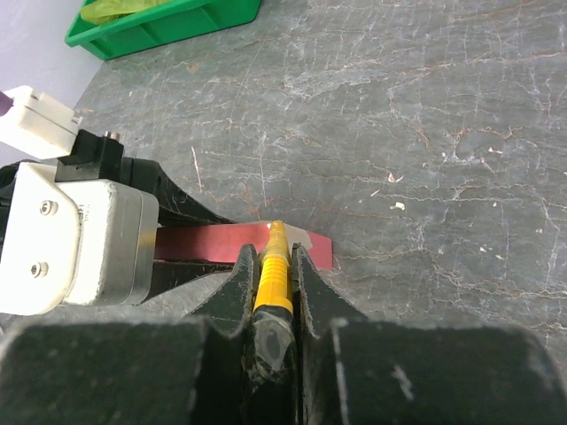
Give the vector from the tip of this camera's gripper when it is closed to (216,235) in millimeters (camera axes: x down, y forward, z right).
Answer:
(-3, 82, -41)

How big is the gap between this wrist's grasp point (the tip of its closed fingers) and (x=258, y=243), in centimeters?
6.9

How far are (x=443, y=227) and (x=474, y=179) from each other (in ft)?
0.136

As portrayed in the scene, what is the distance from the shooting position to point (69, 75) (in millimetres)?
645

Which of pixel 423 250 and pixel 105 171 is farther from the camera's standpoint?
pixel 423 250

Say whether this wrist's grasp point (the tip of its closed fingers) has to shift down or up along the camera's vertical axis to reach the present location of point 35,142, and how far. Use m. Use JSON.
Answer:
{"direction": "up", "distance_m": 0.040}

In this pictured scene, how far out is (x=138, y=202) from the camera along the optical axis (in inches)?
4.84

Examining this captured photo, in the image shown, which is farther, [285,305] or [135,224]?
[135,224]

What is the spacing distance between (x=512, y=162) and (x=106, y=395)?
27.8 cm

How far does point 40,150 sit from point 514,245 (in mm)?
256

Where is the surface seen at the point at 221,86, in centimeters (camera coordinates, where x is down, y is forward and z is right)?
(-15.6, 42.5, -7.4)

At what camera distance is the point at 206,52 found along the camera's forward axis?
0.467m

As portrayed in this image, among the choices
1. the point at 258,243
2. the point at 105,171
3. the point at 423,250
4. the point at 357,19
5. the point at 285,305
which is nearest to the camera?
the point at 285,305

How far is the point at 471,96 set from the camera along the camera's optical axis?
270 millimetres

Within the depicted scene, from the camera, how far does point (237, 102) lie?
15.73 inches

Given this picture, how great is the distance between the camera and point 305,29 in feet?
1.278

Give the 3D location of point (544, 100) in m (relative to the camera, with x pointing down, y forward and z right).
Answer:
(-0.080, 0.243, 0.187)

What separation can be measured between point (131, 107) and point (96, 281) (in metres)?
0.473

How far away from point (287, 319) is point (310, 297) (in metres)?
0.012

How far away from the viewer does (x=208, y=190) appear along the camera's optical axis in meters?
0.372

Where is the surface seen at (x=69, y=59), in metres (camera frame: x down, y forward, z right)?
(-0.285, 0.637, -0.395)

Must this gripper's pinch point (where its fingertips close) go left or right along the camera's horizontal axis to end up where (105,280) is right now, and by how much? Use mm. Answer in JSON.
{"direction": "left", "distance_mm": 53}

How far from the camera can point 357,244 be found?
27.2 cm

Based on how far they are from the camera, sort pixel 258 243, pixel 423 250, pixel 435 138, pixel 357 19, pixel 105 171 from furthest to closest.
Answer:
pixel 357 19 > pixel 435 138 > pixel 423 250 > pixel 258 243 > pixel 105 171

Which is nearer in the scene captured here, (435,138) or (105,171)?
(105,171)

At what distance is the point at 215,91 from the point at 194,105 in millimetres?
34

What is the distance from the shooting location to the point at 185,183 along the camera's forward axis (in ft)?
1.290
